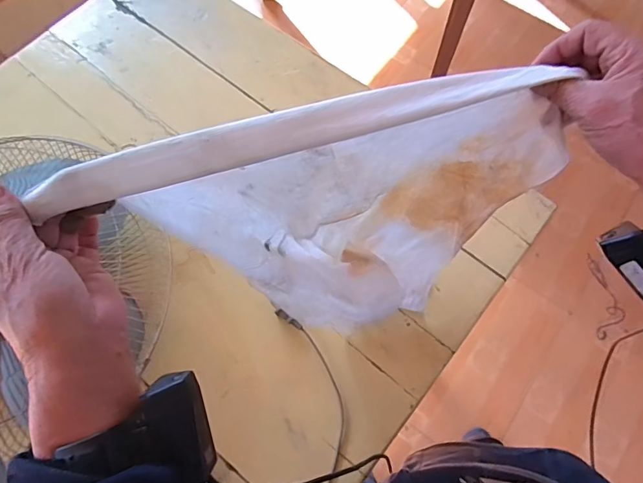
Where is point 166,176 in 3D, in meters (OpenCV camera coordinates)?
(-0.109, -0.046, 0.310)

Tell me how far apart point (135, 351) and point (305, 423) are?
0.23 m

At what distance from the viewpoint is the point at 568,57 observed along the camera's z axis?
352 millimetres

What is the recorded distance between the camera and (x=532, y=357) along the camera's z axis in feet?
4.58

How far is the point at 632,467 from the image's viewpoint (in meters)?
1.27

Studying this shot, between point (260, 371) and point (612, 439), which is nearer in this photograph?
point (260, 371)

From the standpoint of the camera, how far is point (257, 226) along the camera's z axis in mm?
461

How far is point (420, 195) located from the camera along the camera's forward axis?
497mm

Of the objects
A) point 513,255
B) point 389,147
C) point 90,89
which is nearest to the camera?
point 389,147

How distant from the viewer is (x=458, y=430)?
51.41 inches

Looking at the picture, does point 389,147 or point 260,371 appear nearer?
point 389,147

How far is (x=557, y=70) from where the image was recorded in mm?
346

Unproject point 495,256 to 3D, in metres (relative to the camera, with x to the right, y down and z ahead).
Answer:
(0.247, 0.021, 0.629)

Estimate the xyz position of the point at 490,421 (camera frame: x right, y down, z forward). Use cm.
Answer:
(50.1, 53.4, 131.2)

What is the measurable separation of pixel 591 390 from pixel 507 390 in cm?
24.9

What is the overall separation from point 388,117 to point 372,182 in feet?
0.35

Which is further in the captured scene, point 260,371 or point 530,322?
point 530,322

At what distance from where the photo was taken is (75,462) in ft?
0.82

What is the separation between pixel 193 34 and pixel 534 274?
1277 mm

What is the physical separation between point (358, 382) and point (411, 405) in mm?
73

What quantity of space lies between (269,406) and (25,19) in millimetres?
1796

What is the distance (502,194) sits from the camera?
45.3 cm

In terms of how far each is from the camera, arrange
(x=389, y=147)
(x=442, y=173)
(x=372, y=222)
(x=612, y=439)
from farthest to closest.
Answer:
(x=612, y=439)
(x=372, y=222)
(x=442, y=173)
(x=389, y=147)
